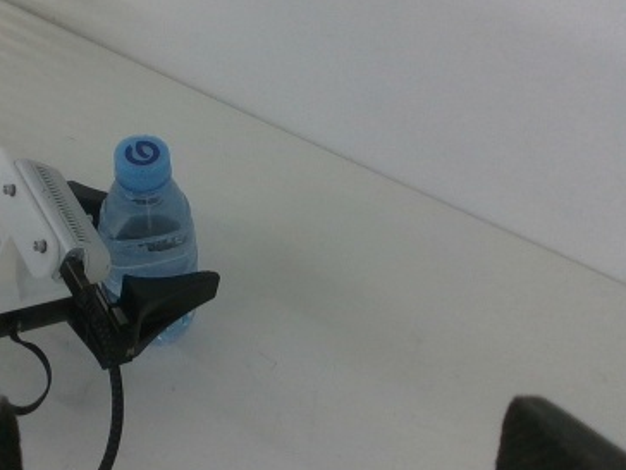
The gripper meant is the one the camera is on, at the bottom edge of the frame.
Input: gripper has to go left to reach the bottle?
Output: Yes.
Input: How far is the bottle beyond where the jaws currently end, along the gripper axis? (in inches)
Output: 12.9 in.
